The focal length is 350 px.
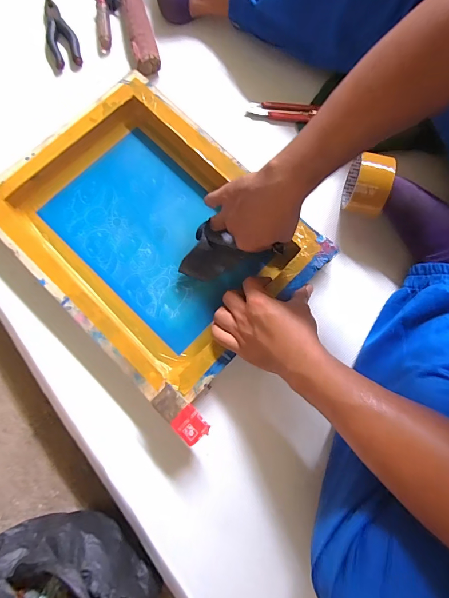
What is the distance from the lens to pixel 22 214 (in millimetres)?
505

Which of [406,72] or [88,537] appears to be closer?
[406,72]

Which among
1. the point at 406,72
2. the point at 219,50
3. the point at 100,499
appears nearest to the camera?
the point at 406,72

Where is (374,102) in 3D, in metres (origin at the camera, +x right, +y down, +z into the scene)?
(0.136, -0.179, 0.309)

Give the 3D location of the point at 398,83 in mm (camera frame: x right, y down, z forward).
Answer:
(150, -186, 293)

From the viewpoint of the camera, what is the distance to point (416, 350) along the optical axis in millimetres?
436

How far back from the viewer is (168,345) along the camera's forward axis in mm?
496

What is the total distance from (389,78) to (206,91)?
14.28 inches

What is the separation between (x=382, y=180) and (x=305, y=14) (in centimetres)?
26.7

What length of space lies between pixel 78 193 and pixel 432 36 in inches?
18.32

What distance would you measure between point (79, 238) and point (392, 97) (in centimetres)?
43.0

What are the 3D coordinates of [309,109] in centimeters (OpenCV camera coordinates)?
(13.5, -30.3, 54.7)

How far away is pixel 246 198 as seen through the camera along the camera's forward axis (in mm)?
407

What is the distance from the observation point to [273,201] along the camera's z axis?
391 mm

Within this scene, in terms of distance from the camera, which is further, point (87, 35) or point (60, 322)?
point (87, 35)

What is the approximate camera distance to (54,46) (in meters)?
0.556

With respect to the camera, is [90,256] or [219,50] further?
[219,50]

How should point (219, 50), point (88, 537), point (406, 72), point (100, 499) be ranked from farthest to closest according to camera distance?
point (219, 50), point (100, 499), point (88, 537), point (406, 72)

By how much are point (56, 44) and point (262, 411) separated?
0.656 meters

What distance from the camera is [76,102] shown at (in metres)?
0.556

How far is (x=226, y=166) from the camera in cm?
50.4

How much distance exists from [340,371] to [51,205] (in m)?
0.459

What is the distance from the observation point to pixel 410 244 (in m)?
0.472
